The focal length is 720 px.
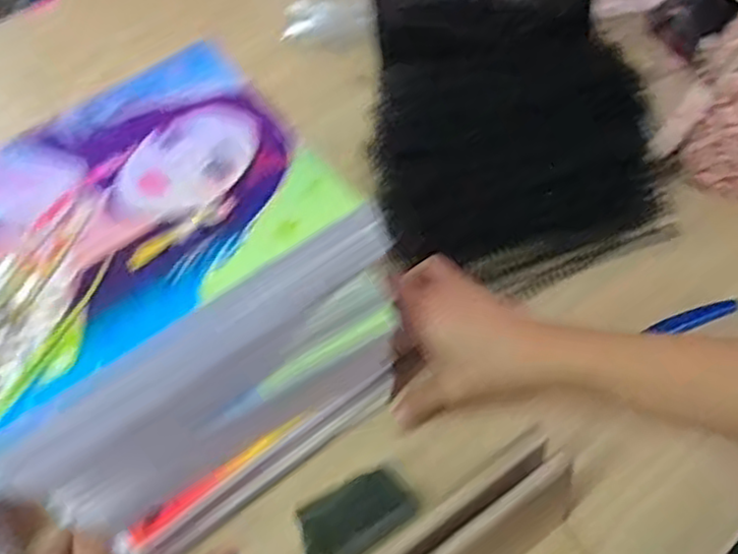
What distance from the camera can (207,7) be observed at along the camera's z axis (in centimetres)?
79.9

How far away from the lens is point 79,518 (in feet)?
1.259

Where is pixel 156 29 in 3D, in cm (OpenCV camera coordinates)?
(-21.2, -24.9, 81.1)

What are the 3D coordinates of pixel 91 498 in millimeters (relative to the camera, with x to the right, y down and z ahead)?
(-141, 117, 386)

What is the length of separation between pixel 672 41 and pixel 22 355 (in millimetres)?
634

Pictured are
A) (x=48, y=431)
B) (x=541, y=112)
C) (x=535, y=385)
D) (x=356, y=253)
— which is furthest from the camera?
(x=541, y=112)

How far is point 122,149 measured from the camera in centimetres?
38.0

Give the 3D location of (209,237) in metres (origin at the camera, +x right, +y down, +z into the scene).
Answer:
(-0.070, -0.016, 0.343)

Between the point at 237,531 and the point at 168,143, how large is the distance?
244mm

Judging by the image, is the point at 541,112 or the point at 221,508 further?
the point at 541,112

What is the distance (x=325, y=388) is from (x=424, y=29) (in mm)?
379

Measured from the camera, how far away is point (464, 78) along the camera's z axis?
2.293 feet

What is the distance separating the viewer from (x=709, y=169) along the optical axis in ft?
1.865

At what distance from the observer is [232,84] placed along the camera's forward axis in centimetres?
39.4

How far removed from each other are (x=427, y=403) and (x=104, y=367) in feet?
0.716

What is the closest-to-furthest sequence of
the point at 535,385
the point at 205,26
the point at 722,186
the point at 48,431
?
the point at 48,431, the point at 535,385, the point at 722,186, the point at 205,26

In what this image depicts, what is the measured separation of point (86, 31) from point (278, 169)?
54.3 centimetres

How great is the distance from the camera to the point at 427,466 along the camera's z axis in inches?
18.13

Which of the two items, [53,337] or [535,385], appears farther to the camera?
[535,385]

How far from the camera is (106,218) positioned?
1.171 feet

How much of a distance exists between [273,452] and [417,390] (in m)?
0.101

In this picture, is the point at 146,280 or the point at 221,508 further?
the point at 221,508

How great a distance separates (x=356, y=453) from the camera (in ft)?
1.555
